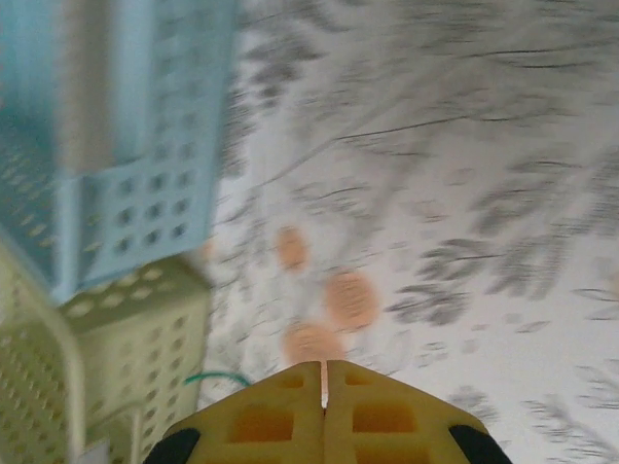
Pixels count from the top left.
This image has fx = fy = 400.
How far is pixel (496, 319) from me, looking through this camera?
I'd estimate 141 mm.
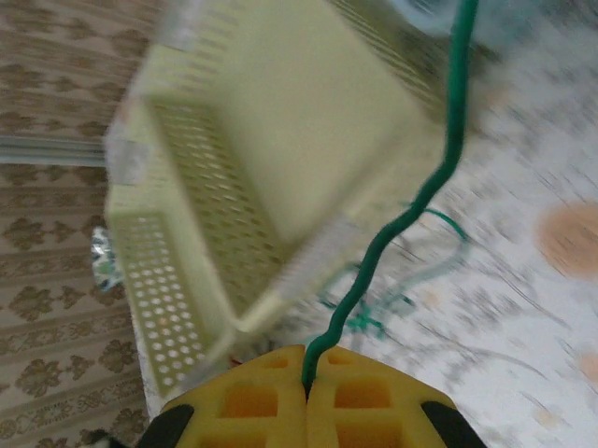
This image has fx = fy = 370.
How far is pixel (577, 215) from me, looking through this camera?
I'd estimate 184 mm.
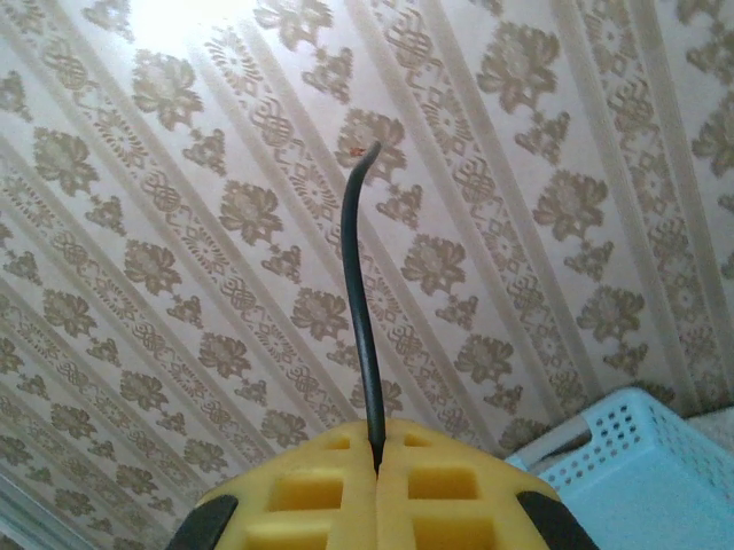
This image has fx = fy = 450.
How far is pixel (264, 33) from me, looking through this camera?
I'd estimate 377 mm.
